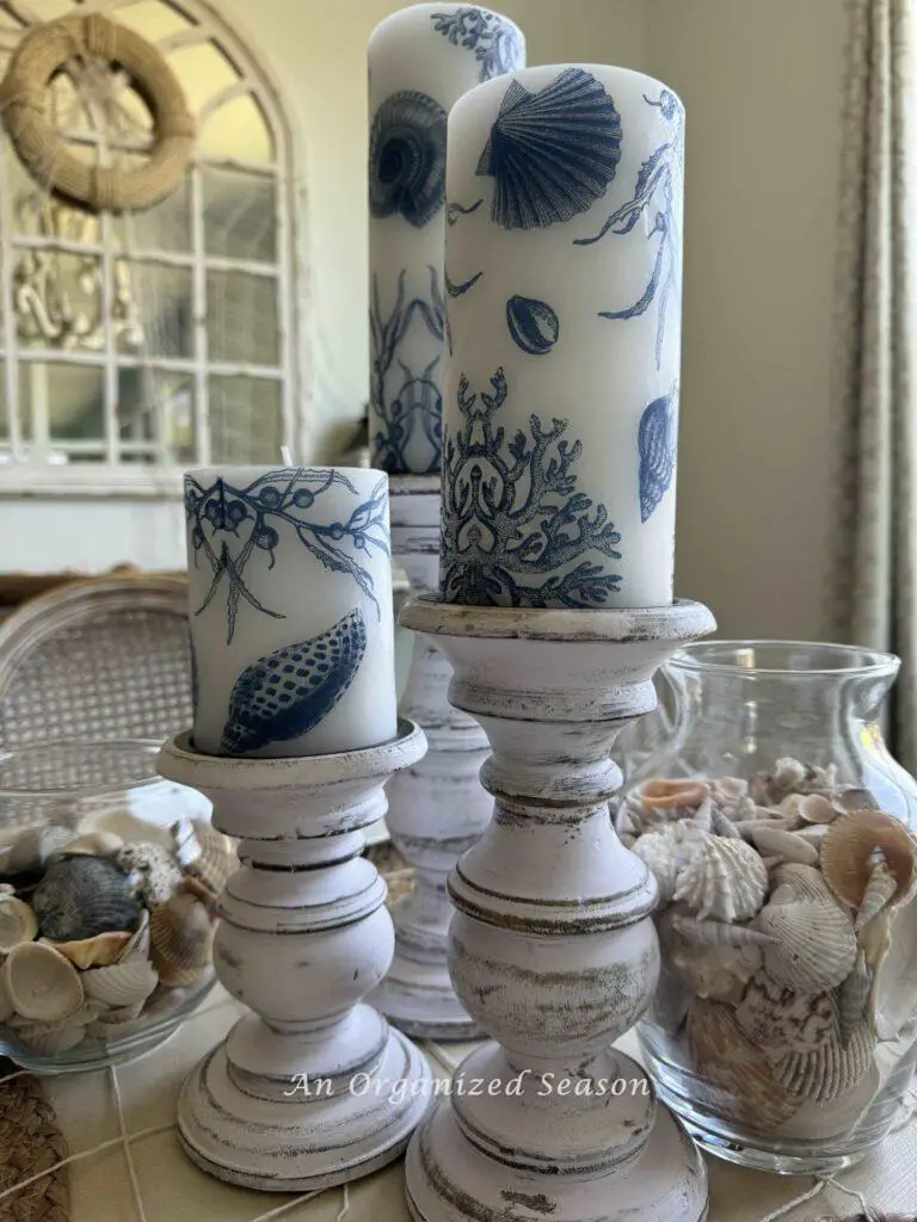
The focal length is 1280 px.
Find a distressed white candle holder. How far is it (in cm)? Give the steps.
Position in the image: (430, 794)
Edges: (425, 475), (430, 1037)
Span in the image = sqrt((430 - 425)^2 + (1037 - 475)^2) = 562 px
Real span: about 24.7 cm
Depth = focal length * real span / span in the image = 1280 * 24.7 / 562 = 56.3 cm
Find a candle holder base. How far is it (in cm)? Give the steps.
Position in the image: (302, 974)
Edges: (299, 758), (302, 1190)
Span in the image = sqrt((302 - 299)^2 + (1190 - 758)^2) = 432 px
Real span: about 15.5 cm
Depth = focal length * real span / span in the image = 1280 * 15.5 / 432 = 45.9 cm
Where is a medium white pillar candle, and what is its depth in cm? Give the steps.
Position in the image: (562, 340)
Edges: (555, 604), (570, 68)
Span in the image = sqrt((570 - 555)^2 + (604 - 68)^2) = 536 px
Real span: about 17.0 cm
Depth = focal length * real span / span in the image = 1280 * 17.0 / 536 = 40.6 cm
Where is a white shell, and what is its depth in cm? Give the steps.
Position in the image: (807, 944)
Edges: (763, 908), (847, 975)
Span in the image = sqrt((847 - 763)^2 + (975 - 908)^2) = 107 px
Real span: about 3.5 cm
Depth = focal length * real span / span in the image = 1280 * 3.5 / 107 = 41.9 cm
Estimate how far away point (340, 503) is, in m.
0.426
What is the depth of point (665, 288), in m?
0.409
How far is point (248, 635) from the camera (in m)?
0.429
